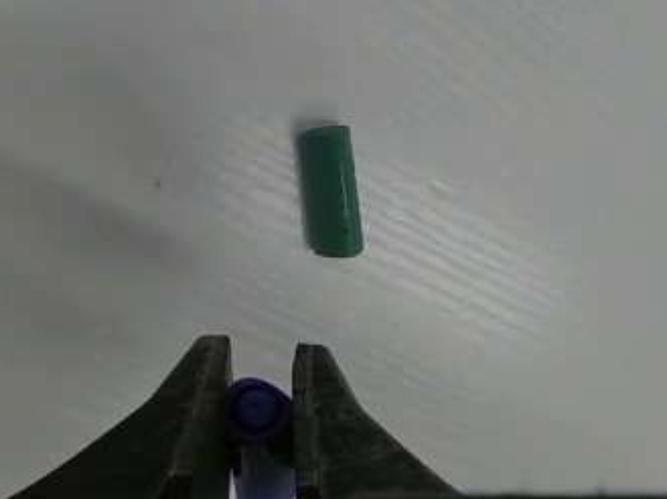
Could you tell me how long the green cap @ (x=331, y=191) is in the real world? 3.2 centimeters
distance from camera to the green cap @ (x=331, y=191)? 18.6 centimeters
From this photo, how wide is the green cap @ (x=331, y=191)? 1.4 centimeters
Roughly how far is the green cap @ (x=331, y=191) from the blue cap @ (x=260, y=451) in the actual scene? 7.7 centimeters
